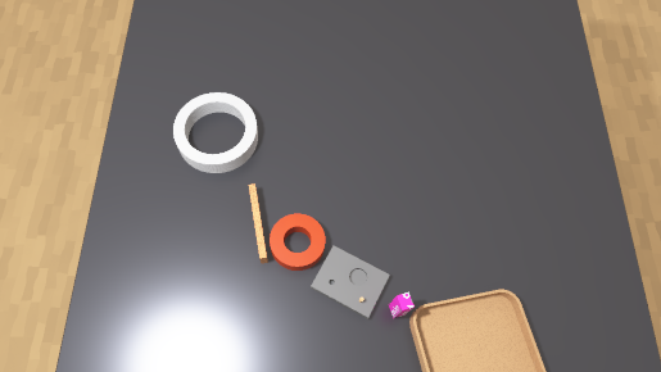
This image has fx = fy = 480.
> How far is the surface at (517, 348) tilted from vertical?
around 90 deg
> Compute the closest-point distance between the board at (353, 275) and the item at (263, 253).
around 0.057 m
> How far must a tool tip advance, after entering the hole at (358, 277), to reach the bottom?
around 0.004 m
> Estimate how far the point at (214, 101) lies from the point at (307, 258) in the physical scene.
around 0.236 m
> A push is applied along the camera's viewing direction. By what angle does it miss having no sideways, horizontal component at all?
around 25 deg
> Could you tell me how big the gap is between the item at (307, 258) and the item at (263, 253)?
around 0.006 m
